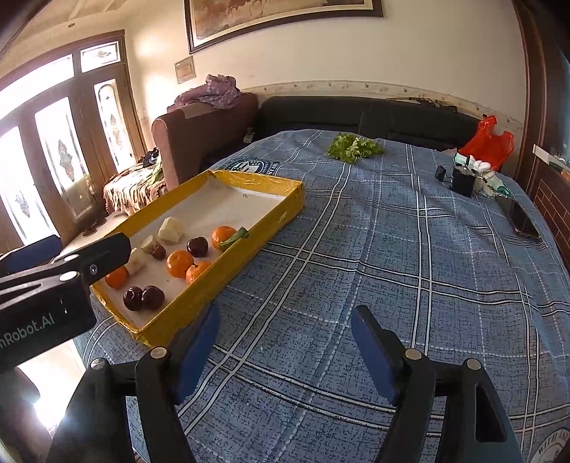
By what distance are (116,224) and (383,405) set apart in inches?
105.92

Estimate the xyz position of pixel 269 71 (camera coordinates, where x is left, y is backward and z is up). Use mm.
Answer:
(136, -1643, 1424)

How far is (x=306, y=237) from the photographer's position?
312mm

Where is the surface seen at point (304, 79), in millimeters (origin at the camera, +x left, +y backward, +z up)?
(-160, -1581, 1268)

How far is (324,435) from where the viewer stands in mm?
114

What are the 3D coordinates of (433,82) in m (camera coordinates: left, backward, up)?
(-1.084, -1.128, 1.120)

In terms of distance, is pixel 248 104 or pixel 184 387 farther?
pixel 248 104

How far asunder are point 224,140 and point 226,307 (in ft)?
5.258

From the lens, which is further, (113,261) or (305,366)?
(305,366)

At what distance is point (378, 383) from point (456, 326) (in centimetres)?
18.5

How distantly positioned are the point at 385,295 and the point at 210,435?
215mm

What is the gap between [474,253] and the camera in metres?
0.241

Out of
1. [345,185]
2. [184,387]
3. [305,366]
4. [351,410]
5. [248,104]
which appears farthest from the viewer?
[248,104]

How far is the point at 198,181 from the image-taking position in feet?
1.451

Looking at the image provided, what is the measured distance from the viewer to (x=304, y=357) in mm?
174

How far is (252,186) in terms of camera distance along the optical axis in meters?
0.419

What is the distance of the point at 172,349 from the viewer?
0.068 m

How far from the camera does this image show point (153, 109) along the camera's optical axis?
7.926 feet

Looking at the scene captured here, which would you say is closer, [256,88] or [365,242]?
[365,242]

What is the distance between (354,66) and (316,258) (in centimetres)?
176.9

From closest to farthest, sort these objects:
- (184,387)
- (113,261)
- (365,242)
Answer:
1. (184,387)
2. (113,261)
3. (365,242)

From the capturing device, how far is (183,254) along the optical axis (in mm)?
255

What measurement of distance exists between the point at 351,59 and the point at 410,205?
163.9cm
